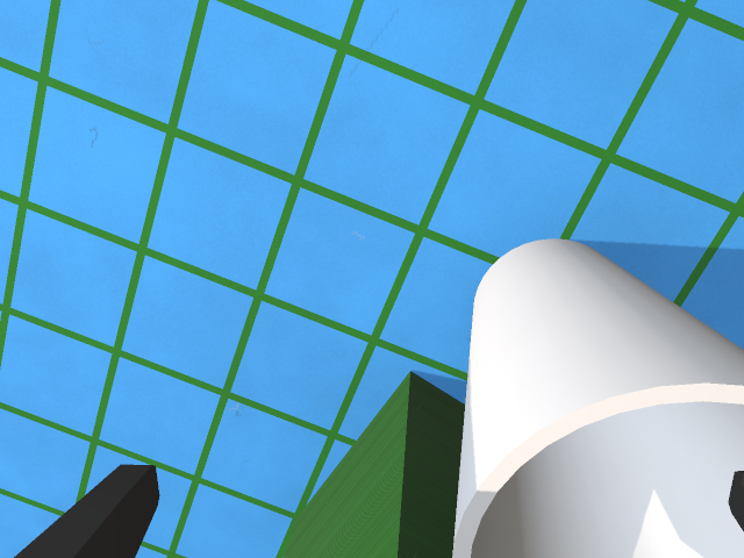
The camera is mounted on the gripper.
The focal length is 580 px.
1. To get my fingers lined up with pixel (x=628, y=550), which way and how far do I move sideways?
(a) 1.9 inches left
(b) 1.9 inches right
(b) 1.9 inches right
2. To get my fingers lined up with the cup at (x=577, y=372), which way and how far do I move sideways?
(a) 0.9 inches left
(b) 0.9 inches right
(b) 0.9 inches right
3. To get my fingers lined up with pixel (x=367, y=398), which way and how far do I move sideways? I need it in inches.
0.6 inches left
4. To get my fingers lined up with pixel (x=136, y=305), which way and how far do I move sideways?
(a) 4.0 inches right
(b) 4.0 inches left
(b) 4.0 inches left
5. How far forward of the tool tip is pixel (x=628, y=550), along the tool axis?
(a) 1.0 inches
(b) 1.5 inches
(a) 1.0 inches
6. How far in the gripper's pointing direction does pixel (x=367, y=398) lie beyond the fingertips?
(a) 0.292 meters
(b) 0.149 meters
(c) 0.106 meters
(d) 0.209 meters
(c) 0.106 meters
